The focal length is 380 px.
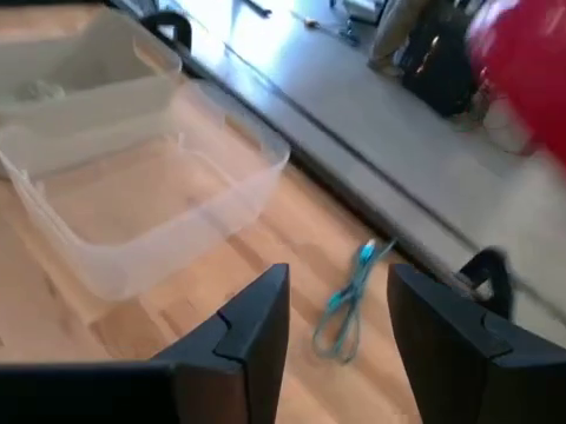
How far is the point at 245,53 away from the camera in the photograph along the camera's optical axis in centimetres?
245.6

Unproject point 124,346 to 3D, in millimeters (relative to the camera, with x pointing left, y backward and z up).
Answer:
(116, -287, -99)

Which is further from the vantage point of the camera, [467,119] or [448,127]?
[467,119]

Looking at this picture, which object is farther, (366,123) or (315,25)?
(315,25)

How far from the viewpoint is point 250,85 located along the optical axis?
2228mm

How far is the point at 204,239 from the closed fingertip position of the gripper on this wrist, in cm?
24.3

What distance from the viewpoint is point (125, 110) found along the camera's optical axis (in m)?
0.38

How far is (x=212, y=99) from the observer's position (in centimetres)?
40.0

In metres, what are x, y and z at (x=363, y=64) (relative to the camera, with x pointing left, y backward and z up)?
(-0.613, -2.857, 1.118)

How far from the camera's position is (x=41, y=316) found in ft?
0.94

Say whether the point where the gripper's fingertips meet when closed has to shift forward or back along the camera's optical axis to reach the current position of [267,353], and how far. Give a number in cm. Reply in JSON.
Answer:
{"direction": "back", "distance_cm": 3.4}

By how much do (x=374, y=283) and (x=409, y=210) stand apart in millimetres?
1570

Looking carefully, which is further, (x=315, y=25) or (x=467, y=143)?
(x=315, y=25)

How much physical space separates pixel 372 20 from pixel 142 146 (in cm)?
314.6

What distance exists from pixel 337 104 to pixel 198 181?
208.3cm

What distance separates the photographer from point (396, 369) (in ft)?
1.08

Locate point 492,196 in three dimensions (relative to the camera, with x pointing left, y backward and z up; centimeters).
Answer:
(-122.4, -215.9, 9.4)

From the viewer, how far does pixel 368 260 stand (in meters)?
0.39

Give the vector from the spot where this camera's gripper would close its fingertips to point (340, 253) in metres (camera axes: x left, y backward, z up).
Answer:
(-0.043, -0.290, -0.025)

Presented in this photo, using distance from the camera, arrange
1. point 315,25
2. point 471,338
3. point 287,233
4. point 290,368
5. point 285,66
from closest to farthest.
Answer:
point 471,338 < point 290,368 < point 287,233 < point 285,66 < point 315,25

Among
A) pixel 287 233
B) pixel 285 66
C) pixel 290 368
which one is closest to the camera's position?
pixel 290 368

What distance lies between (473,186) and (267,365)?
237.7 cm

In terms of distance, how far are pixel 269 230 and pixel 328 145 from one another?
170.7 cm

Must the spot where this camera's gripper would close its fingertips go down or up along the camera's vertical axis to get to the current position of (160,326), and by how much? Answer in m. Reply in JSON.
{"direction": "down", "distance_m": 0.071}

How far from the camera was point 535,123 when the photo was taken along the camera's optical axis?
0.13 metres

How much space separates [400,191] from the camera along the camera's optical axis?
194.2 centimetres

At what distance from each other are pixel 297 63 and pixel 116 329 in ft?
8.27
